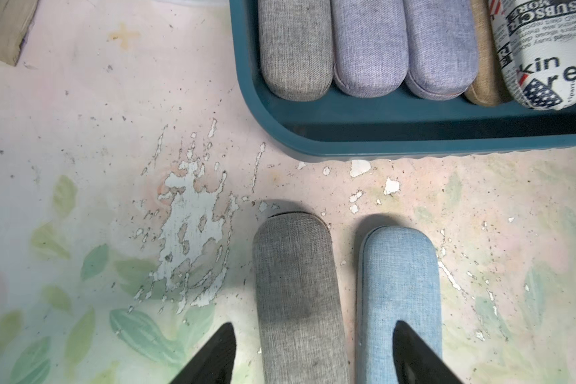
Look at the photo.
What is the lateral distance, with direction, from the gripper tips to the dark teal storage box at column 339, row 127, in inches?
right: 0.9 inches
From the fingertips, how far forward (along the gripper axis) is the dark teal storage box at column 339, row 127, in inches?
5.8 inches
